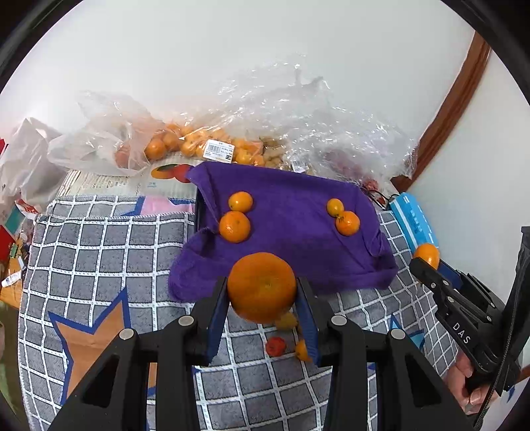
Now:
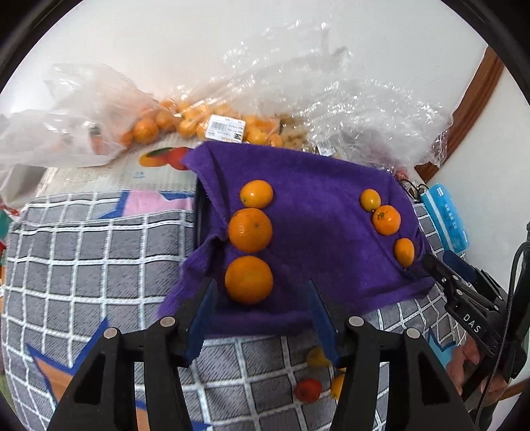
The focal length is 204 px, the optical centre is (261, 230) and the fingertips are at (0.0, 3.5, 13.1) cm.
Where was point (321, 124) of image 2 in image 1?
[294, 147]
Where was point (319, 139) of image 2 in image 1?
[293, 159]
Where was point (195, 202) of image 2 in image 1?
[195, 207]
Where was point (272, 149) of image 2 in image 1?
[254, 168]
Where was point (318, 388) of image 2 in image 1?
[283, 345]
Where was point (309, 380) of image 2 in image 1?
[276, 338]
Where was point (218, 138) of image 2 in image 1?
[213, 158]
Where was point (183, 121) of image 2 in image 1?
[185, 142]
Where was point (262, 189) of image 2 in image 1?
[245, 198]
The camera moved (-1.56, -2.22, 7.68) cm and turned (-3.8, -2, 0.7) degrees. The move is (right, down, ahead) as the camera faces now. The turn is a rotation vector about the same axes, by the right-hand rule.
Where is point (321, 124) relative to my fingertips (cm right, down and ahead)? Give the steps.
Match in image 1: (294, 147)
Lens distortion: too large to triangulate
Estimated depth ≈ 26.7 cm
Right of the camera ≈ 8.9 cm
Down from the camera ≈ -15.7 cm
Offset = (right, down, depth) - fingertips = (8.9, -15.7, 26.7) - (0.0, 3.5, 13.1) = (8.9, -19.2, 13.6) cm
Between the fingers? no
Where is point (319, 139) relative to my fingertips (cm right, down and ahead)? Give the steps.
Match in image 1: (293, 159)
Lens distortion: too large to triangulate
Estimated depth ≈ 27.5 cm
Right of the camera ≈ 8.7 cm
Down from the camera ≈ -13.5 cm
Offset = (right, down, depth) - fingertips = (8.7, -13.5, 27.5) - (0.0, 3.5, 13.1) = (8.7, -17.0, 14.4) cm
Between the fingers? no
